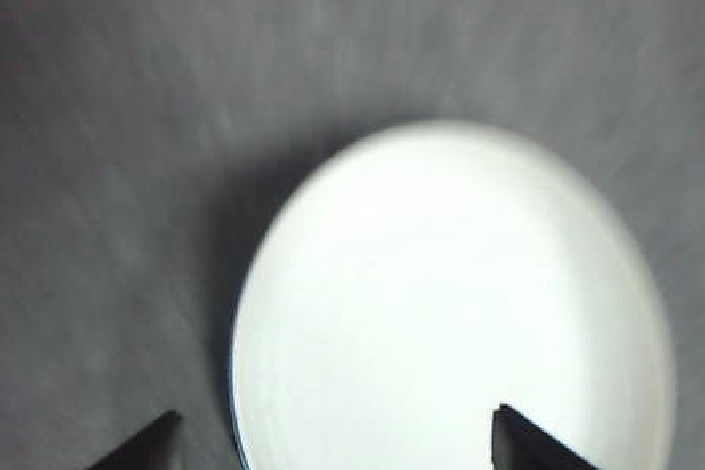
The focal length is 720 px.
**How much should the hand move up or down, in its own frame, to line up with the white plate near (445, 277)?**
down 5.4 cm

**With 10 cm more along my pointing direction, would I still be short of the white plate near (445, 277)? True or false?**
true

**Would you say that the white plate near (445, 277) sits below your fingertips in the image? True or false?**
false

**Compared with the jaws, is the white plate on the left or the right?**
right

